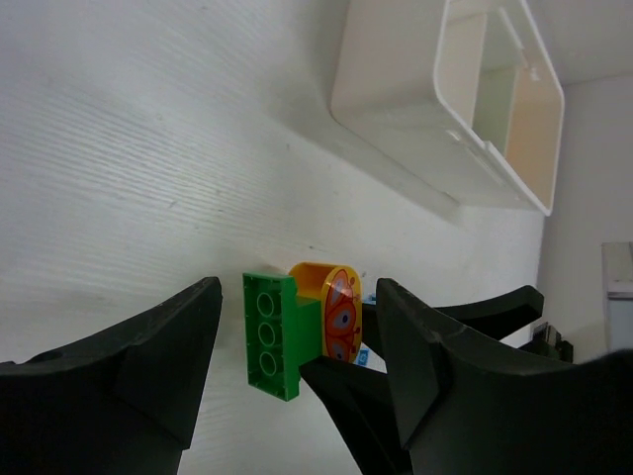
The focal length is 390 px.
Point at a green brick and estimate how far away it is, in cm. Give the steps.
Position in the image: (282, 319)
Edge pixels: (281, 275), (286, 400)
Apparent size = √((286 - 281)² + (400 - 275)²) = 125 px
Real size ≈ 6.4 cm
Depth = focal length × real size / apparent size = 390 × 6.4 / 125 = 20.0 cm
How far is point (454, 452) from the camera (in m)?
0.073
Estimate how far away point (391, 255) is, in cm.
36.2
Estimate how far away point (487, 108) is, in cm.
39.6
